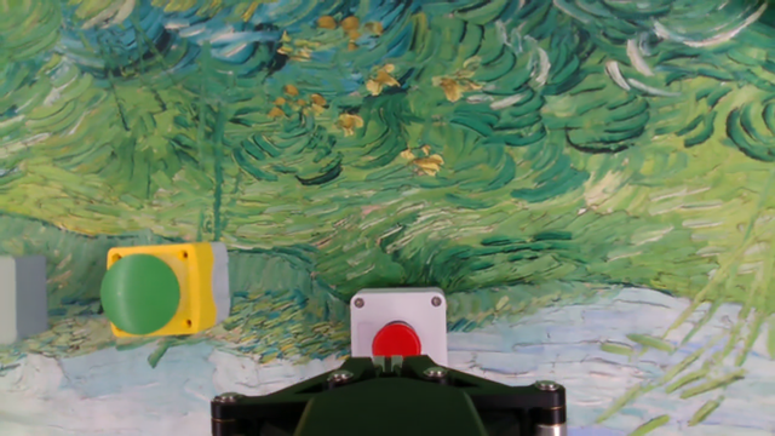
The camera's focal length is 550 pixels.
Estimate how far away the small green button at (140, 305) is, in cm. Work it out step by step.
True size ≈ 5.9 cm
Edge pixels: (140, 254), (140, 334)
Size in pixels = 334 - 254 = 80 px
Distance from the camera = focal length * true size / size in pixels = 550 * 5.9 / 80 = 40.6 cm
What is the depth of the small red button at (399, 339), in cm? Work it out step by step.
True size ≈ 3.1 cm
Edge pixels: (374, 339), (419, 339)
Size in pixels = 419 - 374 = 45 px
Distance from the camera = focal length * true size / size in pixels = 550 * 3.1 / 45 = 37.9 cm
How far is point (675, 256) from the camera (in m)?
0.46
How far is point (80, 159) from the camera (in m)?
0.50
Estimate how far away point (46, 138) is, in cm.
50.5
